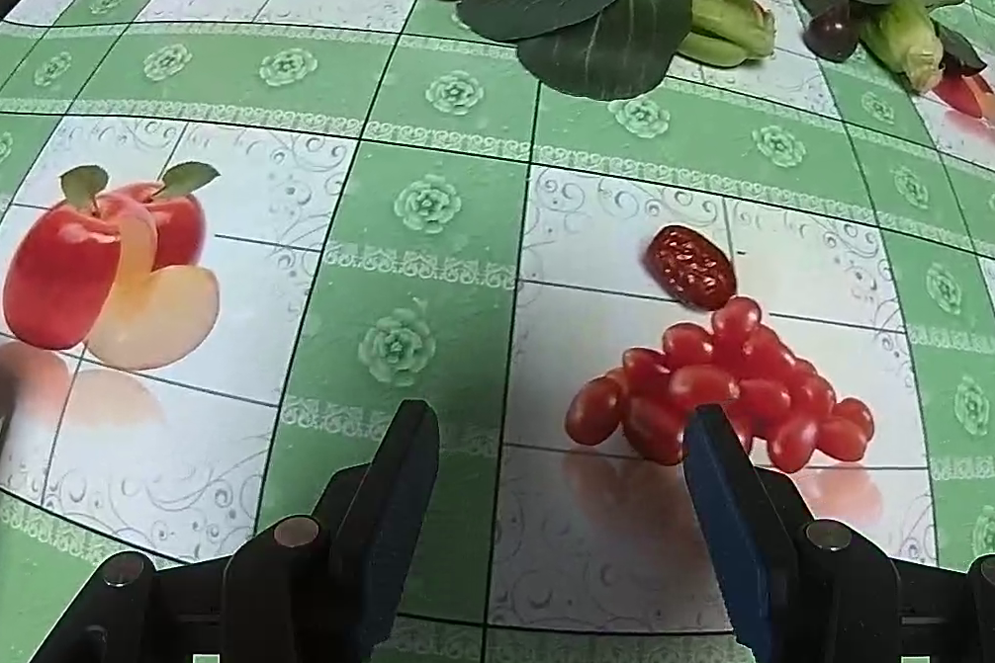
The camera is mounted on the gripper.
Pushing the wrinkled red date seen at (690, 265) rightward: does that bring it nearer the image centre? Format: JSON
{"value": "no"}
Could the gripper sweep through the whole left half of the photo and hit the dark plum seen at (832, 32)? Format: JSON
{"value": "no"}
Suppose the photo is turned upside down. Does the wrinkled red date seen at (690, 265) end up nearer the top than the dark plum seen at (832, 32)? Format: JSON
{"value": "yes"}
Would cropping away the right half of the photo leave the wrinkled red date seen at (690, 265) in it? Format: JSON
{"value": "no"}
